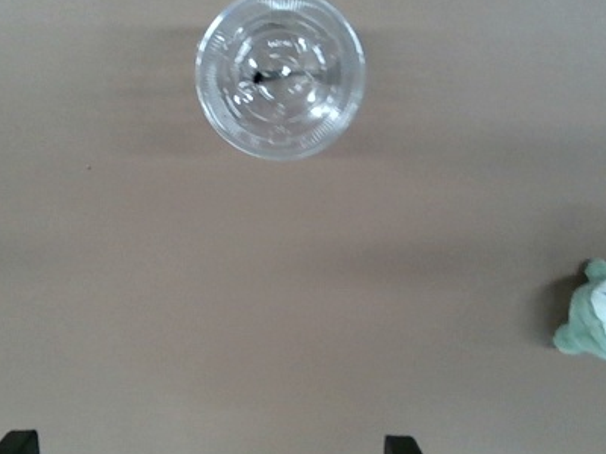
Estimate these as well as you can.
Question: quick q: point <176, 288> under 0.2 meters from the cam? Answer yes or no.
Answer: no

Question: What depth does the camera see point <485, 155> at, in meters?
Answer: around 0.519 meters

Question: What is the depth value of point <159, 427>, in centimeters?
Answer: around 58.9 centimeters

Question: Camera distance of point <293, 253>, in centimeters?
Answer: around 53.5 centimeters

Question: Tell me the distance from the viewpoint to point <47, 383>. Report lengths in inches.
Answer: around 22.1 inches

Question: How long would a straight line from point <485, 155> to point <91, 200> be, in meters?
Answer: around 0.344 meters

